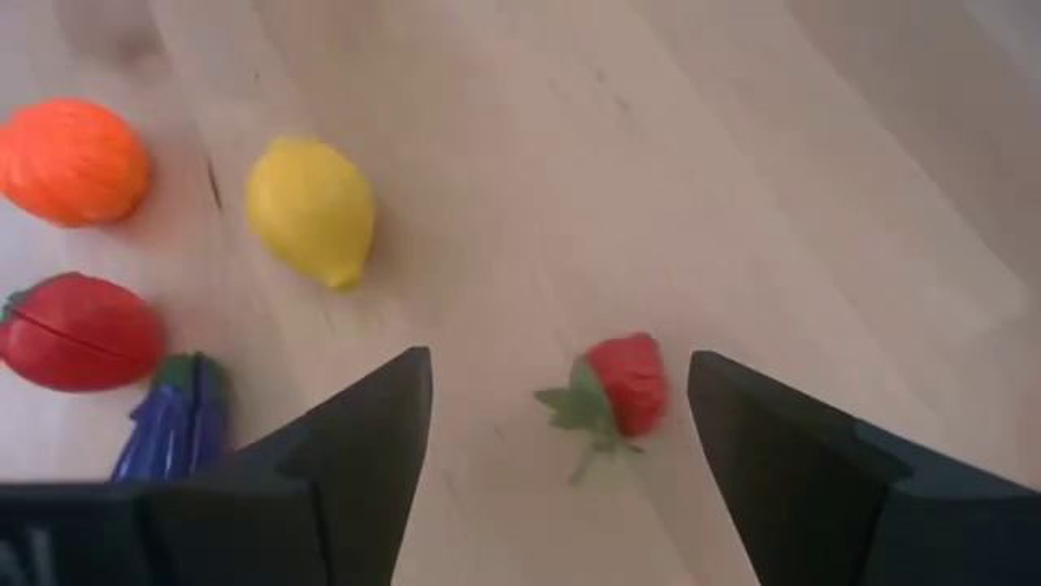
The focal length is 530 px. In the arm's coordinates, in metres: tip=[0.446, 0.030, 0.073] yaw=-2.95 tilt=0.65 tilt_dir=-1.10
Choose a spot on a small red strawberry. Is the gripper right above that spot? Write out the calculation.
Small red strawberry: pixel (620, 386)
Spot straight below the gripper: (590, 395)
Offset right in the image ≈ 0.009 m
Offset up in the image ≈ 0.003 m
Image right, in the arm's axes = (cos(yaw), sin(yaw)) = (cos(-2.95), sin(-2.95)) = (-0.982, -0.190)
Image up, in the arm's axes = (-sin(yaw), cos(yaw)) = (0.190, -0.982)
Move = offset right × image right + offset up × image up = 0.009 × (-0.982, -0.190) + 0.003 × (0.190, -0.982) = (-0.008, -0.005) m
Target = tip + move = (0.446, 0.030) + (-0.008, -0.005) = (0.438, 0.025) m
Distance to move = √((-0.008)² + (-0.005)²) = 0.009 m
Lined up (within 0.02 m)? 0.009 < 0.02, so yes
